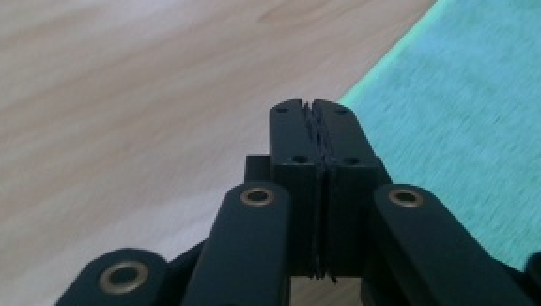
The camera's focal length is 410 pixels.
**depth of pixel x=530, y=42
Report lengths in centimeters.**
19.8 centimeters

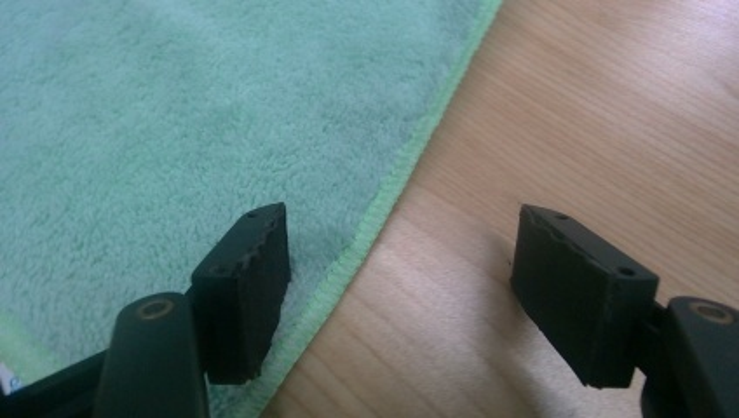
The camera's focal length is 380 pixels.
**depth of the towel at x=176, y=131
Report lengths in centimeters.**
11.9 centimeters

